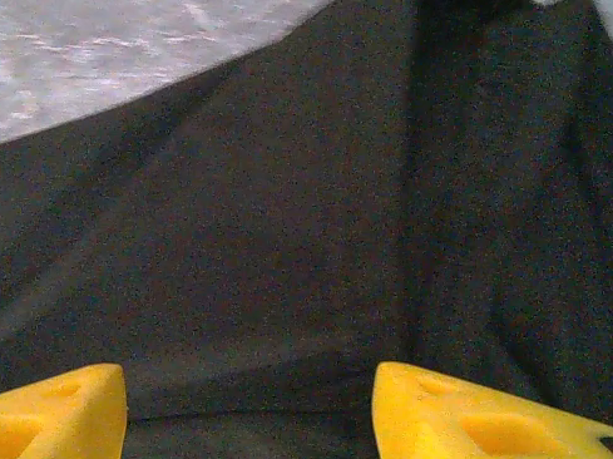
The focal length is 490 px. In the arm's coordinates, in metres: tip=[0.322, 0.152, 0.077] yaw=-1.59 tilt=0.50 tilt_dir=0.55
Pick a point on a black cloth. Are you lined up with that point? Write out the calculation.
Black cloth: pixel (405, 181)
Spot straight below the gripper: (304, 308)
Offset right in the picture ≈ 0.029 m
Offset up in the picture ≈ 0.040 m
Picture right, in the arm's axes = (cos(yaw), sin(yaw)) = (cos(-1.59), sin(-1.59)) = (-0.019, -1.000)
Picture up, in the arm's axes = (-sin(yaw), cos(yaw)) = (1.000, -0.019)
Move = offset right × picture right + offset up × picture up = 0.029 × (-0.019, -1.000) + 0.040 × (1.000, -0.019) = (0.039, -0.030) m
Target = tip + move = (0.322, 0.152) + (0.039, -0.030) = (0.361, 0.122) m
Distance to move = √(0.039² + (-0.030)²) = 0.049 m
Lined up (within 0.02 m)? 0.049 ≥ 0.02, so no
